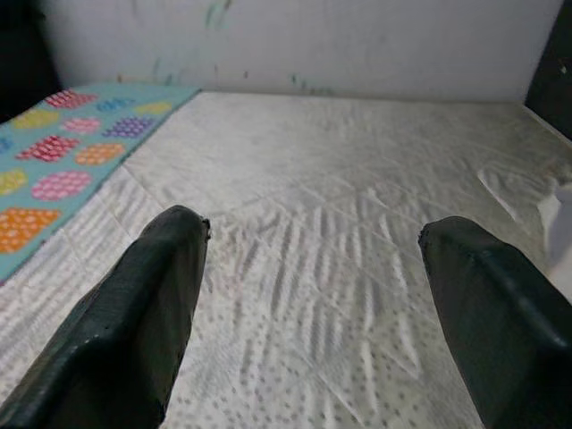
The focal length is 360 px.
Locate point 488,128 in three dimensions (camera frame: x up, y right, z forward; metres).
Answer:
(0.251, 0.605, 1.071)

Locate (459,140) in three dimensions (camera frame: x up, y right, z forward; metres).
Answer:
(0.201, 0.489, 1.008)

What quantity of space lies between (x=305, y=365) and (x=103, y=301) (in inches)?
17.87

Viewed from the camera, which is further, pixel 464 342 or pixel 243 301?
pixel 243 301

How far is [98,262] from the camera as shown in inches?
24.90

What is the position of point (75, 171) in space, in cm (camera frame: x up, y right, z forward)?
(10.2, -50.9, 88.4)

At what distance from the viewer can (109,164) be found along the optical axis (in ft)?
2.994

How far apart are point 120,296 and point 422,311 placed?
0.550 m

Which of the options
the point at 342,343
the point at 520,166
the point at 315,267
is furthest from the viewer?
the point at 520,166

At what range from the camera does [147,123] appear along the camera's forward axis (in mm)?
1101

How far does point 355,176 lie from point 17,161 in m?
0.848

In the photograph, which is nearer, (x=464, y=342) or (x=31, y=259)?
(x=464, y=342)

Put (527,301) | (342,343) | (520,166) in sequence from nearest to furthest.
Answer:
(527,301) → (342,343) → (520,166)

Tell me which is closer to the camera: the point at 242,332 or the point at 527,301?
the point at 527,301

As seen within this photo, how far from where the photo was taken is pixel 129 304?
0.059 m

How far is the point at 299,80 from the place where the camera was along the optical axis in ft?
4.321

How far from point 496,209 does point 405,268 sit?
294 mm

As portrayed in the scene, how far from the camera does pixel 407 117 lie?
1146 mm

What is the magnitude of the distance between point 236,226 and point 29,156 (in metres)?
0.633

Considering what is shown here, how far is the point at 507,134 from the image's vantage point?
103.6cm

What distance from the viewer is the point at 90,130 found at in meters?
1.056

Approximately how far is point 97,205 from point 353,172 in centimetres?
57.7

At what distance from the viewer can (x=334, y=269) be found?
61.1cm
